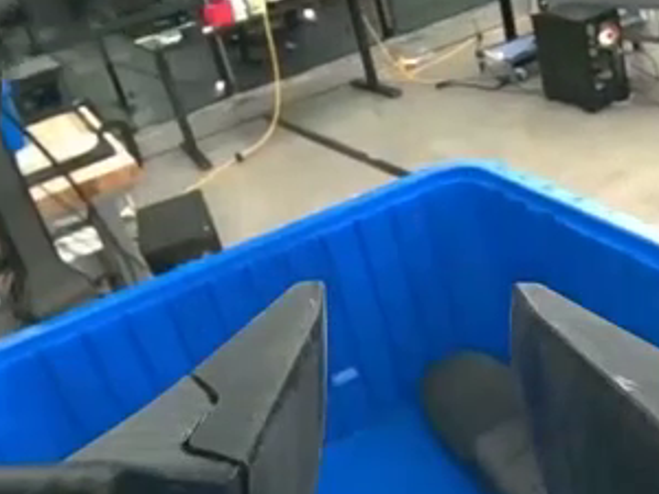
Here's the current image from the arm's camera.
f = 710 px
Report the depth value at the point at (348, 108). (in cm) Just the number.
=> 519.8
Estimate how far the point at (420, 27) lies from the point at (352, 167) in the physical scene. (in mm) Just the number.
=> 2126
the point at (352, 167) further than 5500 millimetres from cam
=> No.
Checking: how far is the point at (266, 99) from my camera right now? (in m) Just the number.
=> 5.578
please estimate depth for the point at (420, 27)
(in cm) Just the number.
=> 554.4
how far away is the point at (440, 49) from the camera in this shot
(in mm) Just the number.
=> 5672
